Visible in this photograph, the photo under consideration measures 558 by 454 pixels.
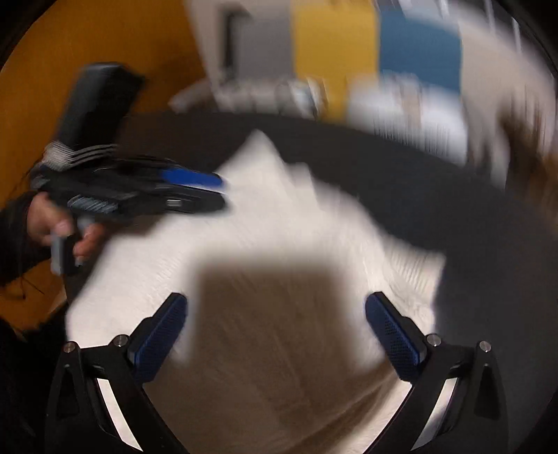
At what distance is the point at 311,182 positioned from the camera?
0.818ft

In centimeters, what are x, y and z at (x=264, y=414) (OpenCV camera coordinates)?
(-0.8, 12.7, 11.3)

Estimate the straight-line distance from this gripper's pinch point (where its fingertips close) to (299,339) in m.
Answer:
0.049

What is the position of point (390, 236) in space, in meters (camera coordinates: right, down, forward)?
(0.112, 0.001, 0.188)

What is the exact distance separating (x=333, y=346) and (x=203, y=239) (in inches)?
6.37

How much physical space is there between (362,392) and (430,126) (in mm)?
743

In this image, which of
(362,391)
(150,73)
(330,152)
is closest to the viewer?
(362,391)

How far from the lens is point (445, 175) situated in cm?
22.8

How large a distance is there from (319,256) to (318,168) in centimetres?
13.2

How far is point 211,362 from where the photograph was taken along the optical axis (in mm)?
144

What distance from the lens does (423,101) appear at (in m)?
0.520

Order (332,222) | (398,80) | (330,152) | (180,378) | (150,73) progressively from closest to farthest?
1. (180,378)
2. (332,222)
3. (330,152)
4. (398,80)
5. (150,73)

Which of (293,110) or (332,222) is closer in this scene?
(332,222)

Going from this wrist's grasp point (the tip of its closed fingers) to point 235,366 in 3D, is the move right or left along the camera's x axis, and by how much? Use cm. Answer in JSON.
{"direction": "left", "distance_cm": 3.2}

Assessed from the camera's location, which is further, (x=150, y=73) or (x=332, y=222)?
(x=150, y=73)

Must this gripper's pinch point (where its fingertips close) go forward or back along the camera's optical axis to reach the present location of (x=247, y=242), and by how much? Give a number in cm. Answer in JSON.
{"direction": "forward", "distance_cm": 7.6}

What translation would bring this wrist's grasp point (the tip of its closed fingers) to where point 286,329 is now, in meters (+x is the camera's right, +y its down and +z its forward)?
(0.007, 0.036, 0.024)

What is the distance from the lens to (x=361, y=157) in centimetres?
27.2

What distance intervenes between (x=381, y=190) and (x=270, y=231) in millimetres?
140

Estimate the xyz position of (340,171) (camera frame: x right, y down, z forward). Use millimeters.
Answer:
(83, -80, 257)

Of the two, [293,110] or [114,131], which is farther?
[293,110]

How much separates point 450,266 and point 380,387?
130mm

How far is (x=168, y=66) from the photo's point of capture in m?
1.007

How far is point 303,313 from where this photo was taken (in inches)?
6.25

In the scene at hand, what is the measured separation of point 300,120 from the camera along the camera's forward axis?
37.1 cm

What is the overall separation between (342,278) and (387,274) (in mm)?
40

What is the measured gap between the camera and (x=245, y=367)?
0.139 m
